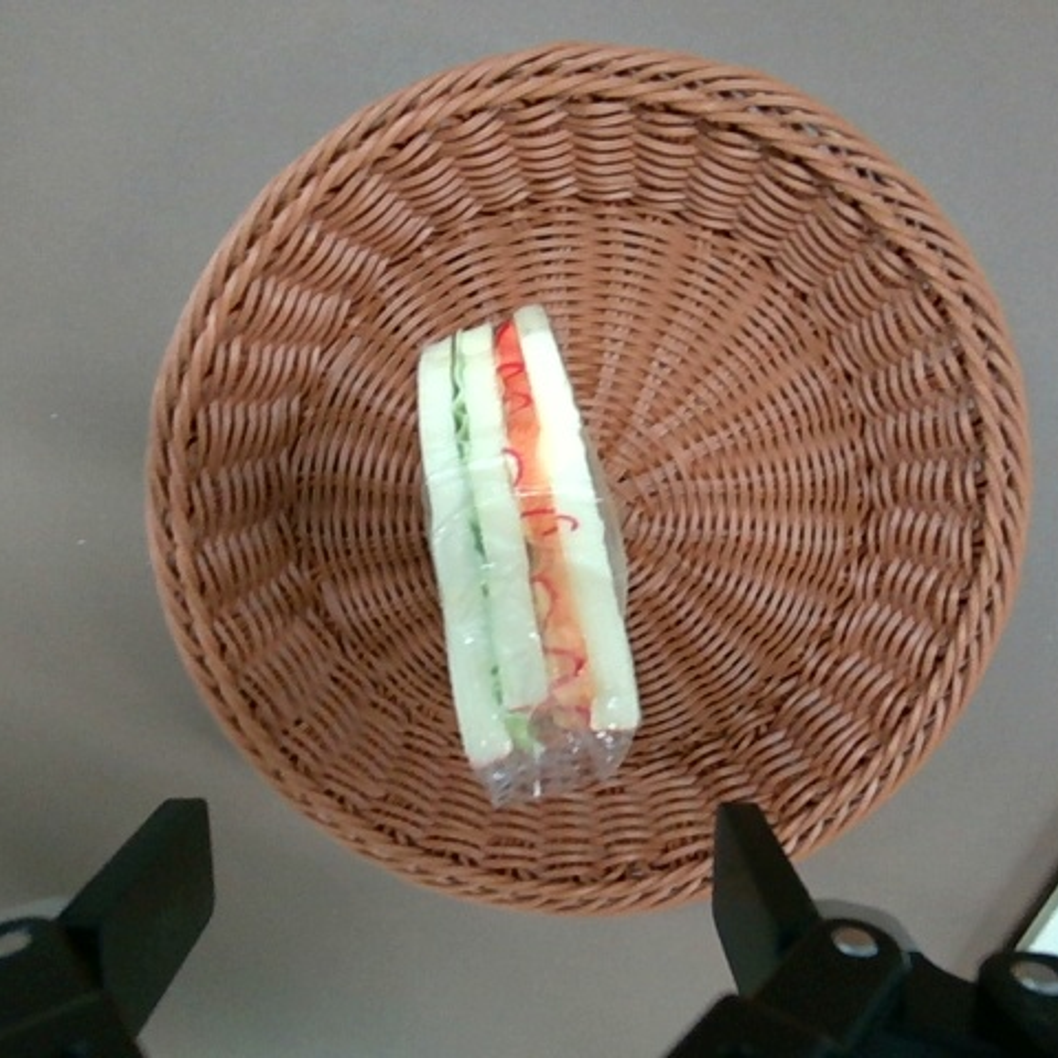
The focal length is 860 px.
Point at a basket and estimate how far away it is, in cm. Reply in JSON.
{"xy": [814, 439], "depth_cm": 31.6}
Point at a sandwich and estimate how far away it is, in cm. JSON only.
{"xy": [521, 565], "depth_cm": 23.6}
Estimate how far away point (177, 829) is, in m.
0.135
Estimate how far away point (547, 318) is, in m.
0.285
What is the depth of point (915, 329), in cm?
27.9
